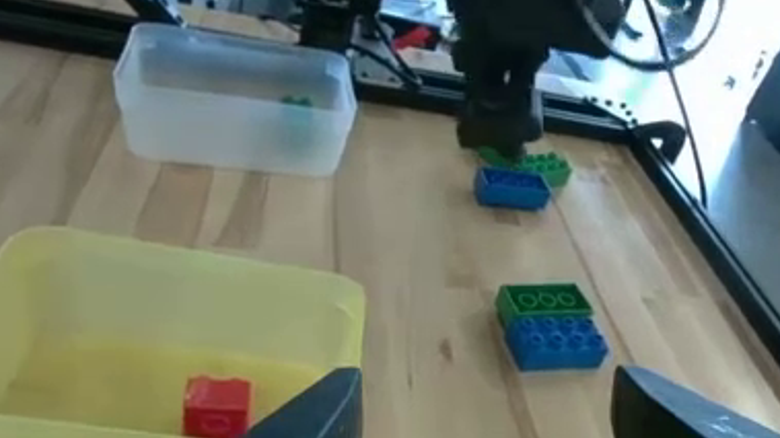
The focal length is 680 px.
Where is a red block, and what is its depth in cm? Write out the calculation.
Location: (219, 397)
Edges: (183, 406), (247, 411)
Span in pixels = sqrt((247 - 183)^2 + (411 - 406)^2) = 64 px
Physical span: about 3.1 cm
Distance from the camera = focal length * physical span / span in pixels = 680 * 3.1 / 64 = 32.9 cm
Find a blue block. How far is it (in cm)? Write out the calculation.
Location: (515, 190)
Edges: (473, 184), (551, 194)
Span in pixels = sqrt((551 - 473)^2 + (194 - 184)^2) = 79 px
Physical span: about 7.2 cm
Distance from the camera = focal length * physical span / span in pixels = 680 * 7.2 / 79 = 62.0 cm
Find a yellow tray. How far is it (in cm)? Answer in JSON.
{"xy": [40, 387], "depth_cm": 35.3}
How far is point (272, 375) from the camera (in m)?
0.40
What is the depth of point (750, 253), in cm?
244.8
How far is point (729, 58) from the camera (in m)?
3.86
